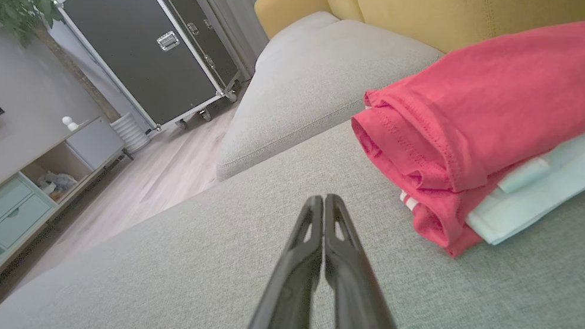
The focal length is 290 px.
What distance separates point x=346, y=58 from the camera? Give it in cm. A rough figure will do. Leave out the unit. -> 71
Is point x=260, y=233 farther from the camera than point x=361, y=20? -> No.
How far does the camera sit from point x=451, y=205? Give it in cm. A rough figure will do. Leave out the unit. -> 15
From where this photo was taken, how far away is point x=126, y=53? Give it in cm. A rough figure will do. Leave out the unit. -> 246
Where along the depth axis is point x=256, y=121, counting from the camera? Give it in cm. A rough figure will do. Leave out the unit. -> 67
